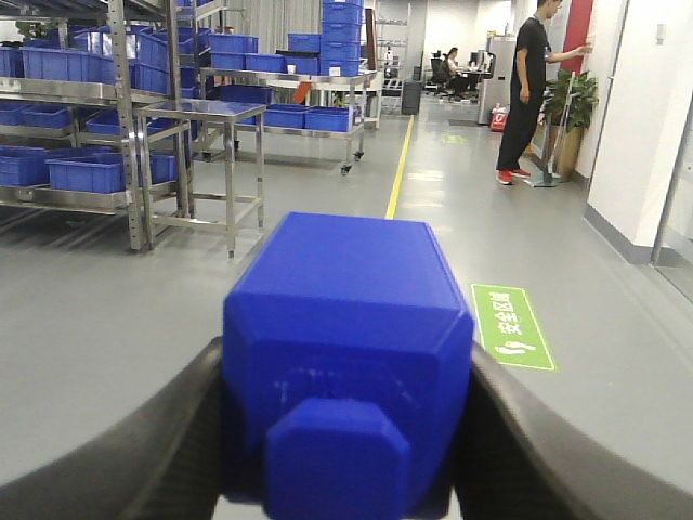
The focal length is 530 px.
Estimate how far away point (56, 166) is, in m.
2.683
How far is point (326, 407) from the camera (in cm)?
8.5
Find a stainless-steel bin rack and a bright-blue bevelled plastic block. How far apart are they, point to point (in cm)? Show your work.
Stainless-steel bin rack: pixel (126, 129), depth ≈ 265.9 cm
Bright-blue bevelled plastic block: pixel (343, 309), depth ≈ 9.4 cm
Offset in the image plane ≈ 123.9 cm
Depth offset = 265.9 − 9.4 = 256.5 cm
Total distance = √(offset in the image plane² + depth offset²) = √(123.9² + 256.5²) = 284.9 cm
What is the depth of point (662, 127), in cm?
297.7
